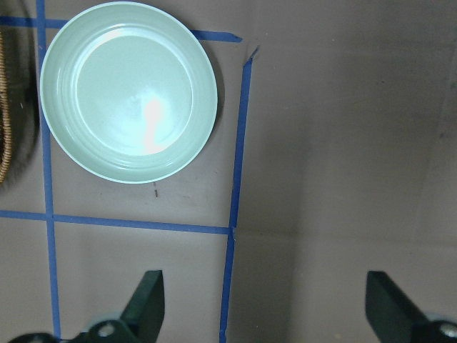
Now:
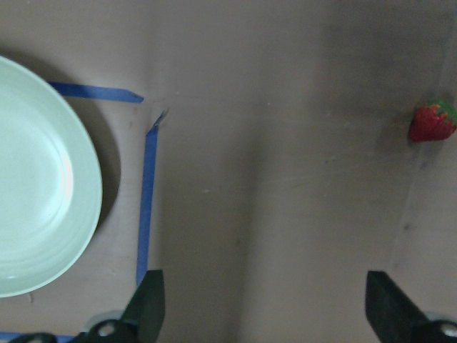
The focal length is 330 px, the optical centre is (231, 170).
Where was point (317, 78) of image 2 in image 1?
[369, 18]
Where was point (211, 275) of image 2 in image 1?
[288, 176]
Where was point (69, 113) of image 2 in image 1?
[194, 48]
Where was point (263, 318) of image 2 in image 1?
[329, 212]
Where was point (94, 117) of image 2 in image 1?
[208, 53]
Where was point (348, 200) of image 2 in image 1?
[394, 114]
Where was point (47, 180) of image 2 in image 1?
[173, 101]
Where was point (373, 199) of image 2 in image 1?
[415, 112]
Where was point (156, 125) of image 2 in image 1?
[251, 57]
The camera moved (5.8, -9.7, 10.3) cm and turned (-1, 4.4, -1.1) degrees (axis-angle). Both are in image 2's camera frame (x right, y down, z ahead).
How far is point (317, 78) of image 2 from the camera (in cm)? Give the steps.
In image 1: (369, 18)
Lens distortion: small
Without the rotation = (369, 18) rotated by (1, -4.4, 1.1) degrees = (344, 18)
Disparity in y = 18 − 78 = -60 px
Pixels from centre = 18 − 170 = -152 px
Depth = (focal length × move down − pixels from centre × move ahead) / disparity = (330 × (-9.7) − (-152) × 10.3) / (-60) = (-3201 − (-1565.6)) / (-60) = -1635.4 / (-60) = 27.3 cm
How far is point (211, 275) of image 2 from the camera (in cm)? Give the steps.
In image 1: (288, 176)
Lens distortion: small
Without the rotation = (288, 176) rotated by (1, -4.4, 1.1) degrees = (262, 171)
Disparity in y = 171 − 275 = -104 px
Pixels from centre = 171 − 170 = 1 px
Depth = (focal length × move down − pixels from centre × move ahead) / disparity = (330 × (-9.7) − 1 × 10.3) / (-104) = (-3201 − 10.3) / (-104) = -3211.3 / (-104) = 30.9 cm
